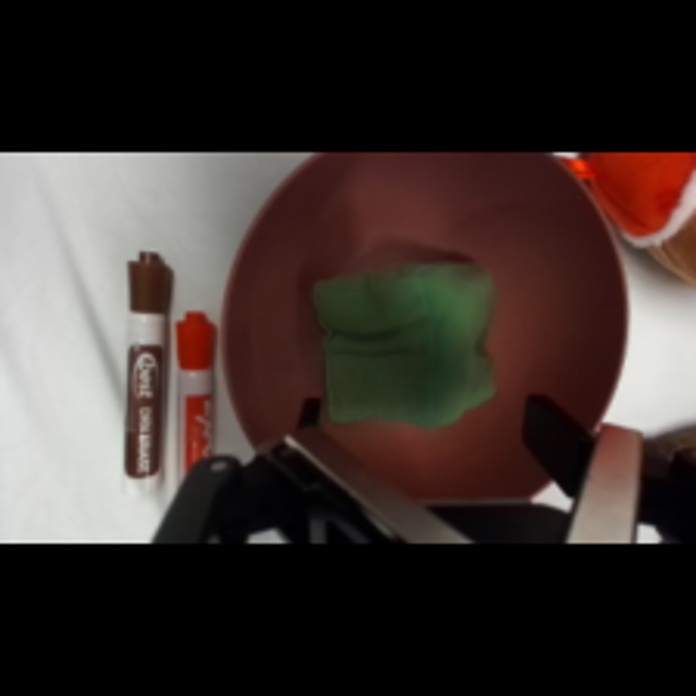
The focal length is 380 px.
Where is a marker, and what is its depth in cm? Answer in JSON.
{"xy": [150, 281], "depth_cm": 18.1}
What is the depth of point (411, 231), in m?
0.199
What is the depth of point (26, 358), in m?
0.191
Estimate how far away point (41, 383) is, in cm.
19.4
